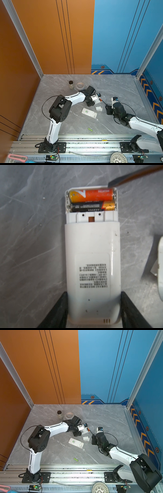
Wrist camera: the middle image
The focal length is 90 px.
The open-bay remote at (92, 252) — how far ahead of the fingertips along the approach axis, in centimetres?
1.1 centimetres
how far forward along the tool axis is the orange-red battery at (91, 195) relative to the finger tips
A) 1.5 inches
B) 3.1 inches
A)
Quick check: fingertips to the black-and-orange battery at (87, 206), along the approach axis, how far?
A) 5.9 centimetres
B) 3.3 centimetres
B)
